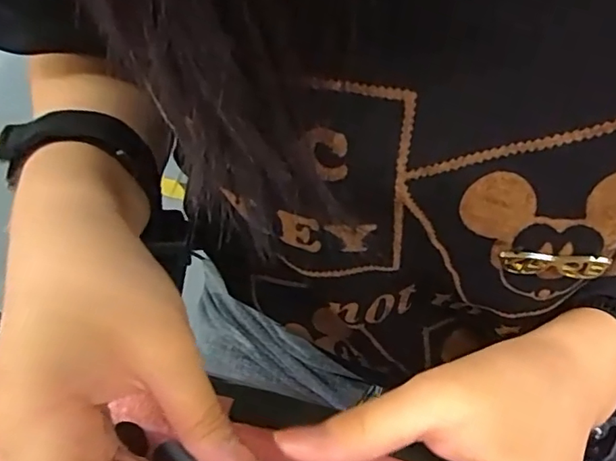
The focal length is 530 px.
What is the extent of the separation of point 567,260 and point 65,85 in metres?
0.233

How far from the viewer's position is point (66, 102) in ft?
0.901

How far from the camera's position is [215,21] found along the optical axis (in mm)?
147

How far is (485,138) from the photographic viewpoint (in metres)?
0.154

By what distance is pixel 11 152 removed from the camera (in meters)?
0.231

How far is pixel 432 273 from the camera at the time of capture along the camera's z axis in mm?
211

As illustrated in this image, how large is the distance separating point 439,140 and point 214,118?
0.064m

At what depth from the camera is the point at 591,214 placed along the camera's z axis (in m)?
0.152

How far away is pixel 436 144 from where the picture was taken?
6.32 inches

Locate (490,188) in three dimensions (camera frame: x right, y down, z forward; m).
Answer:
(0.057, -0.012, 0.160)

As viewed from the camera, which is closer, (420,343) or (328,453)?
(328,453)

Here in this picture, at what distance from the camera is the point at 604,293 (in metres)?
0.198

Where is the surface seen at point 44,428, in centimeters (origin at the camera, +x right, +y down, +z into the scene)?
(-6.3, 5.0, 13.5)

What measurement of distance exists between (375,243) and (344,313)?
0.157 feet

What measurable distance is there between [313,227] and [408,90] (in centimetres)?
6.3

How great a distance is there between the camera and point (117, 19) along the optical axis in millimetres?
151

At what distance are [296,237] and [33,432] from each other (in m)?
0.105

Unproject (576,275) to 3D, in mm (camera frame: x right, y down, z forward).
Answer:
(93, 15, 173)

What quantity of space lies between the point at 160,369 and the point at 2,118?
1932mm
